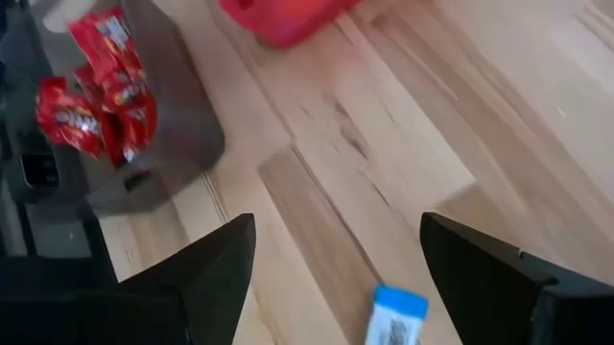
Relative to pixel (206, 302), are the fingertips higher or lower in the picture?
higher
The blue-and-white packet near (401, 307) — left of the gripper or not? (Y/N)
N
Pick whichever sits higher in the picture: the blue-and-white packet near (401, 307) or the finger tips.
the finger tips
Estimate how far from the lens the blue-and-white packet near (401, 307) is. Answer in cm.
roughly 20.0 centimetres
